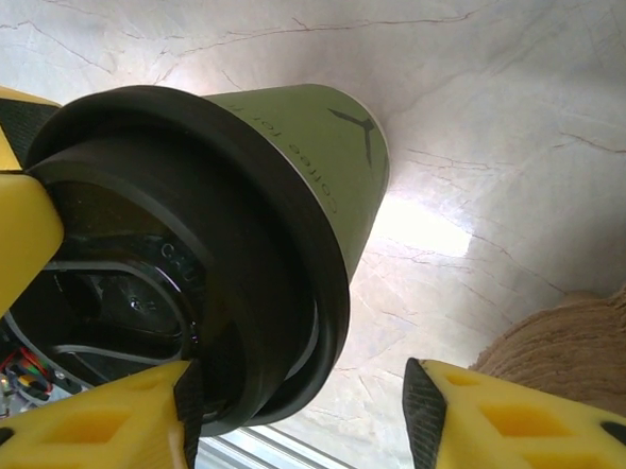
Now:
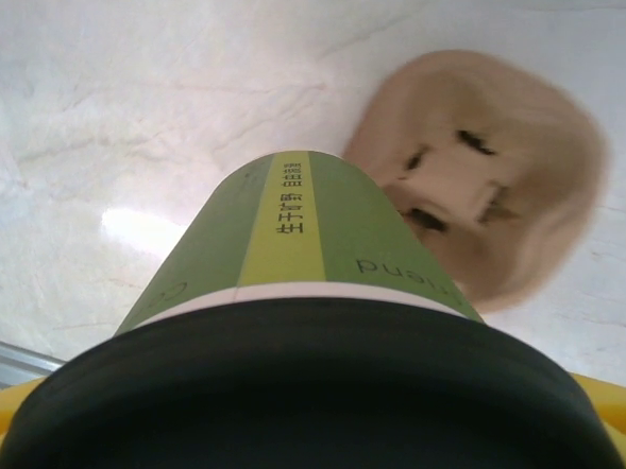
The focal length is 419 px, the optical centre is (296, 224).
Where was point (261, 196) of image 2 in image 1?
moved
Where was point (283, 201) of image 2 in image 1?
moved
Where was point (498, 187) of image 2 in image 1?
out of view
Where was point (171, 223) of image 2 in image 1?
hidden
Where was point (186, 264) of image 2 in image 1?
moved
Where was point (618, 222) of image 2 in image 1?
out of view
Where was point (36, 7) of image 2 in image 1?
out of view
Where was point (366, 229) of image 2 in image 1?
moved
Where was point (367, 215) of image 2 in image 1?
moved
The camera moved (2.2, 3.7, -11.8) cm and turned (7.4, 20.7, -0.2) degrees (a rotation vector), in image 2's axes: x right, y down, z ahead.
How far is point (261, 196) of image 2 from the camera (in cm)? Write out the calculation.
Same point in image 1: it moved, so can't triangulate
Estimated depth ≈ 9.7 cm
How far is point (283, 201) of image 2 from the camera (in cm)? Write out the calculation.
Same point in image 1: it moved, so can't triangulate
Estimated depth ≈ 9.0 cm
